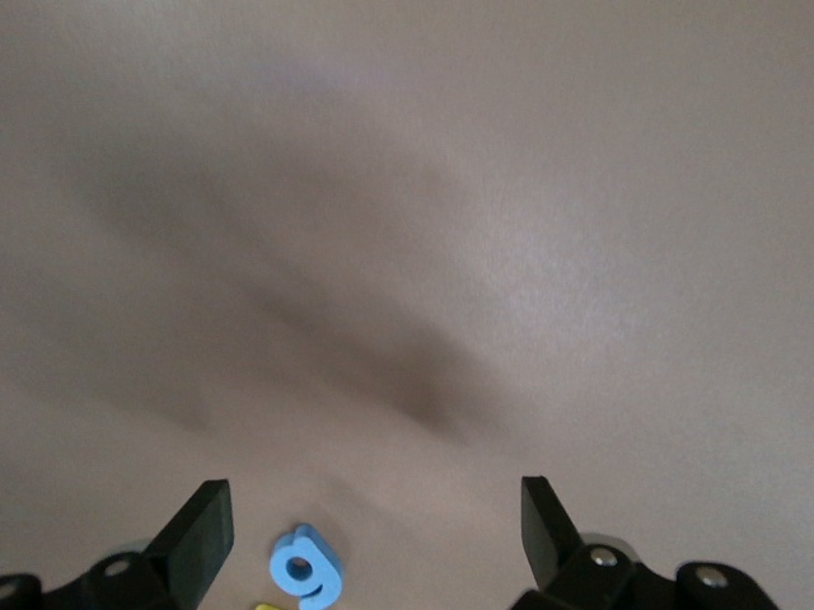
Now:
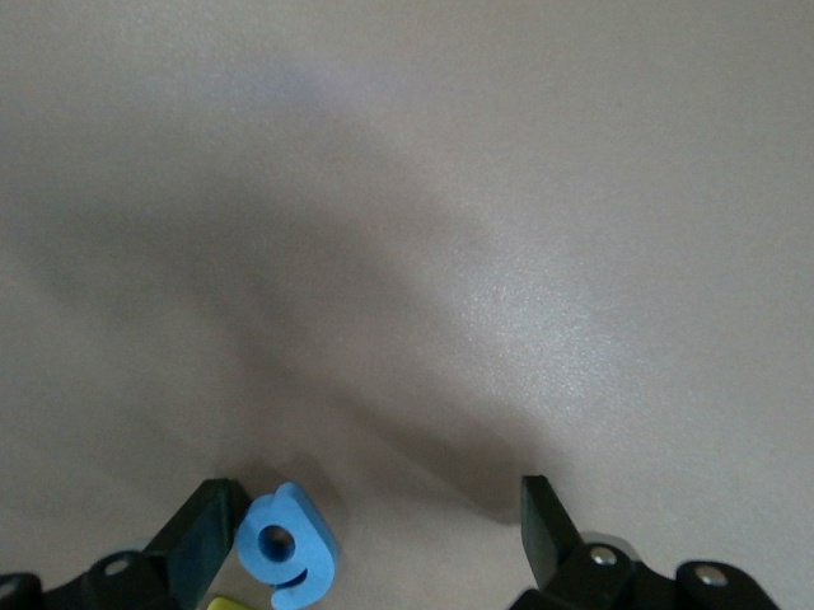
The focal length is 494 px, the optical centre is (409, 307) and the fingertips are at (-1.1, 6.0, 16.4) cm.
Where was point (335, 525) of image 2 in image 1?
[340, 552]
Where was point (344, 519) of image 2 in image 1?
[347, 547]
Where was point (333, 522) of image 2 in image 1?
[339, 550]
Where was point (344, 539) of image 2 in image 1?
[348, 561]
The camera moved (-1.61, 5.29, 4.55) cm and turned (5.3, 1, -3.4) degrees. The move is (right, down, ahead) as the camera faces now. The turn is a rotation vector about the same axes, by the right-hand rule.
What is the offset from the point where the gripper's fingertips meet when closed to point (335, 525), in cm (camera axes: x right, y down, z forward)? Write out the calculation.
In image 1: (340, 552)
Lens distortion: small
Corrected for the turn = (340, 552) rotated by (-5.3, -1, 3.4) degrees = (311, 608)
Disparity in y = 608 − 525 = 83 px
Pixels from centre = 608 − 307 = 301 px
Depth = (focal length × move down − pixels from centre × move ahead) / disparity = (494 × 5.29 − 301 × 4.55) / 83 = (2613.26 − 1369.55) / 83 = 1243.71 / 83 = 15.0 cm
Right of the camera = (x − centre x) × depth / focal length = (335 − 409) × 15.0 / 494 = -2.2 cm
Down from the camera = (y − centre y) × depth / focal length = (525 − 307) × 15.0 / 494 = 6.6 cm
From the fingertips = (right, down, depth) − fingertips = (-2.2, 6.6, 15.0) − (-1.1, 6.0, 16.4) = (-1.1, 0.6, -1.4) cm
Would the fingertips close on that exact spot? yes
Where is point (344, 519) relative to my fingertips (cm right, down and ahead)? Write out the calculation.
In image 1: (347, 547)
Lens distortion: small
Corrected for the turn = (347, 547) rotated by (-5.3, -1, 3.4) degrees = (318, 602)
Disparity in y = 602 − 519 = 83 px
Pixels from centre = 602 − 307 = 295 px
Depth = (focal length × move down − pixels from centre × move ahead) / disparity = (494 × 5.29 − 295 × 4.55) / 83 = (2613.26 − 1342.25) / 83 = 1271.01 / 83 = 15.3 cm
Right of the camera = (x − centre x) × depth / focal length = (344 − 409) × 15.3 / 494 = -2.0 cm
Down from the camera = (y − centre y) × depth / focal length = (519 − 307) × 15.3 / 494 = 6.6 cm
From the fingertips = (right, down, depth) − fingertips = (-2.0, 6.6, 15.3) − (-1.1, 6.0, 16.4) = (-0.9, 0.6, -1.1) cm
Would the fingertips close on that exact spot? yes
